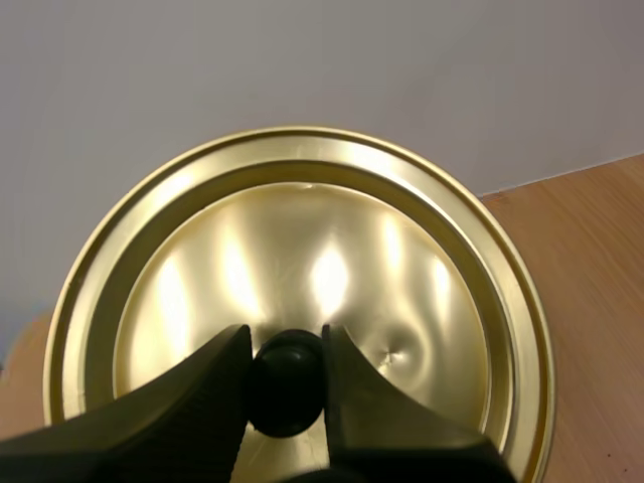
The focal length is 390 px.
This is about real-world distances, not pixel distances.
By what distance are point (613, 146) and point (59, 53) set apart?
1.636ft

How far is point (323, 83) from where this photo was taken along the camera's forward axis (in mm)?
296

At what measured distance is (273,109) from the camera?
305 mm

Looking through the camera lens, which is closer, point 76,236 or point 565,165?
point 76,236

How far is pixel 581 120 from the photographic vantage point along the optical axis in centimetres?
37.3

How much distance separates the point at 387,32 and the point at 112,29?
0.594 ft

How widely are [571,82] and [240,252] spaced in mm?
333

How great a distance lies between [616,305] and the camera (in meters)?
0.326

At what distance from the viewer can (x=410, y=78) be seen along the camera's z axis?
30.7 centimetres

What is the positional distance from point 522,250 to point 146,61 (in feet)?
1.165

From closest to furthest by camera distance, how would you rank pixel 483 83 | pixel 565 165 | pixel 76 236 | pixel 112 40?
pixel 112 40
pixel 483 83
pixel 76 236
pixel 565 165

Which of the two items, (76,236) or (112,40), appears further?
(76,236)

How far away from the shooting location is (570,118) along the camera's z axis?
368 millimetres

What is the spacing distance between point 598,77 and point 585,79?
0.042 feet

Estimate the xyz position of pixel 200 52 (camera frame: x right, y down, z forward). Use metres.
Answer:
(-0.087, -0.127, 0.263)

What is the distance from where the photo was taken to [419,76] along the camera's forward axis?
0.308m

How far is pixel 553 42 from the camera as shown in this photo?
30.6cm

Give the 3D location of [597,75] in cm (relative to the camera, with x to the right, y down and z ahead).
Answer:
(23.4, -14.4, 33.7)

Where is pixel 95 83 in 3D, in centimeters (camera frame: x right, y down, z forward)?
(-16.0, -10.8, 26.5)

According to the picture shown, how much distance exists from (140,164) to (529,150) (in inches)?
14.39

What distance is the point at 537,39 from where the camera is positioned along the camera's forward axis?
0.301m

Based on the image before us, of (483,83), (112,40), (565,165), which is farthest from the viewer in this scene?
(565,165)

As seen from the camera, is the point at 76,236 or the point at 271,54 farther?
the point at 76,236
